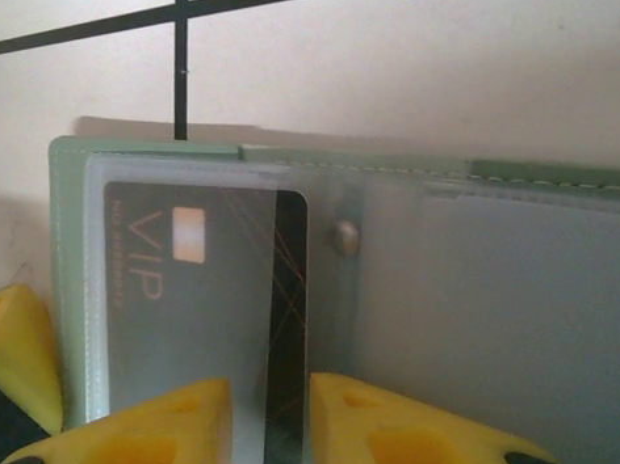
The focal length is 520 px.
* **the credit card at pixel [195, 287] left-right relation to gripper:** left
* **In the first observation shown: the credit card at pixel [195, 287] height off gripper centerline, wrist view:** up: 0.6cm
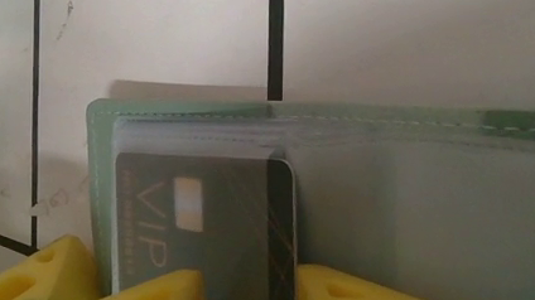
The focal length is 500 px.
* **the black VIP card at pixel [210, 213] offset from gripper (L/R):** left: 0.8cm
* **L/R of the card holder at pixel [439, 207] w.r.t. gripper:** right
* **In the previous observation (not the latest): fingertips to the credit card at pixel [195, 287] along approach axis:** 2.8cm
